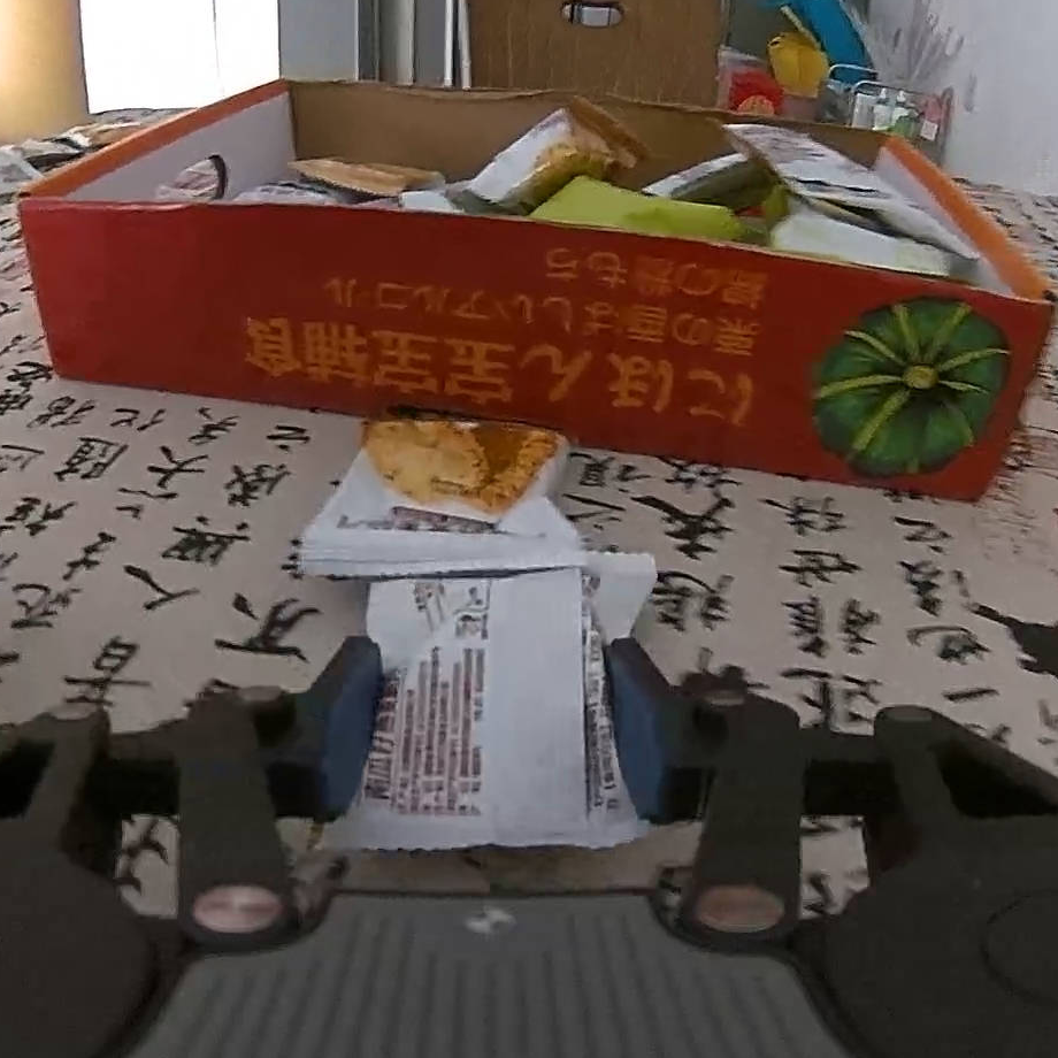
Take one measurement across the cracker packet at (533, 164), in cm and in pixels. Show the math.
True size ≈ 7.1 cm
Edge pixels: (470, 191), (622, 127)
Apparent size = √((622 − 470)² + (191 − 127)²) = 165 px
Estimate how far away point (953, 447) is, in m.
0.227
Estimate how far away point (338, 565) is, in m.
0.189
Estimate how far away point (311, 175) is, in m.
0.376
